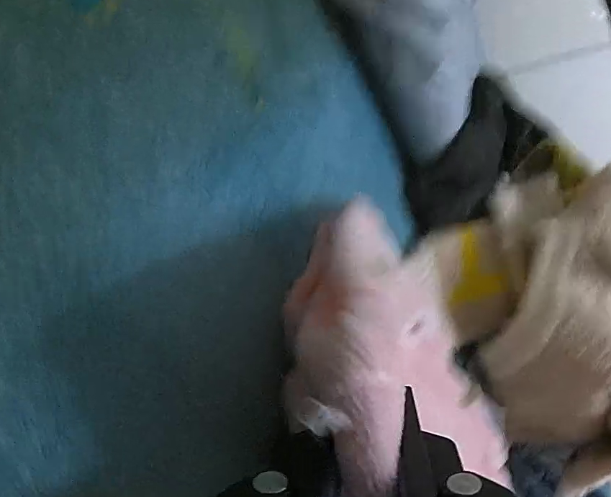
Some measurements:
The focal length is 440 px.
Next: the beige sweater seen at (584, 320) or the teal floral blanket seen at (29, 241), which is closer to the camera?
the teal floral blanket
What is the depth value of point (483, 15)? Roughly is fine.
about 134 cm
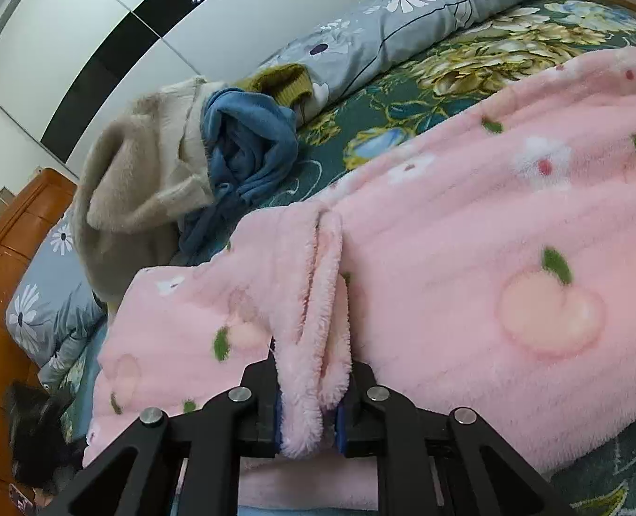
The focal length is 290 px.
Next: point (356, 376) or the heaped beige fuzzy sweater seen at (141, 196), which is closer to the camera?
point (356, 376)
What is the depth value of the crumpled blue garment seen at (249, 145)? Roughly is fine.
about 30 cm
